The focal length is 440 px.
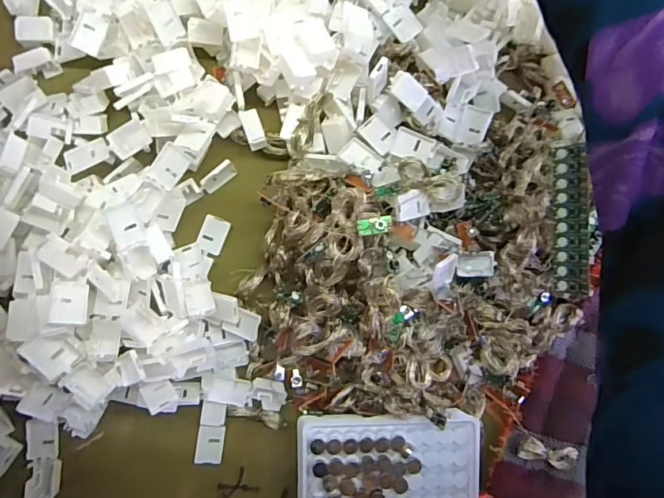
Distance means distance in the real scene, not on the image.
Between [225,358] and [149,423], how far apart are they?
0.073m

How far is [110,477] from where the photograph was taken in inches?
12.75

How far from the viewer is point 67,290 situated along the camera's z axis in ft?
0.848

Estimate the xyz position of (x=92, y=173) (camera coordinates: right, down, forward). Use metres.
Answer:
(-0.167, -0.052, 0.310)

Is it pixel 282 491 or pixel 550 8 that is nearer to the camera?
pixel 550 8

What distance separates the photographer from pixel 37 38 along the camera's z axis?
313mm

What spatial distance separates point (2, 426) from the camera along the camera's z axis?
0.300 metres

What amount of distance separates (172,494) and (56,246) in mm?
199

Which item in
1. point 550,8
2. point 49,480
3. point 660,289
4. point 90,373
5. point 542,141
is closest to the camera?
point 660,289

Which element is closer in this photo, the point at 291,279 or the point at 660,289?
the point at 660,289

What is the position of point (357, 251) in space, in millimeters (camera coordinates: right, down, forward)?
(17, 1, 289)

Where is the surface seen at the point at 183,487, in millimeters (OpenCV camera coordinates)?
(-110, 177, 329)

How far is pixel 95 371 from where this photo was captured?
0.277 metres

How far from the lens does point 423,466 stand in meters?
0.324

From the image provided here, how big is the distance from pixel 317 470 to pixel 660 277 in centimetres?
23.6

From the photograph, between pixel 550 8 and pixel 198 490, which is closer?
pixel 550 8

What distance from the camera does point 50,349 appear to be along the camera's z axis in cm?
26.2

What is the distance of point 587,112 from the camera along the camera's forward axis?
0.222 meters

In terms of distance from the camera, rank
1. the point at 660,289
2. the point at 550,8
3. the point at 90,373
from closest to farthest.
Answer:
the point at 660,289 → the point at 550,8 → the point at 90,373

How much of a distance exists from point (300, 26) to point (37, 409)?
0.996ft

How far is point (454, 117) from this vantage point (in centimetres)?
33.4

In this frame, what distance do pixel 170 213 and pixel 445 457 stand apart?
264 millimetres

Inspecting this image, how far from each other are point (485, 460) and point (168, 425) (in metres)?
0.247
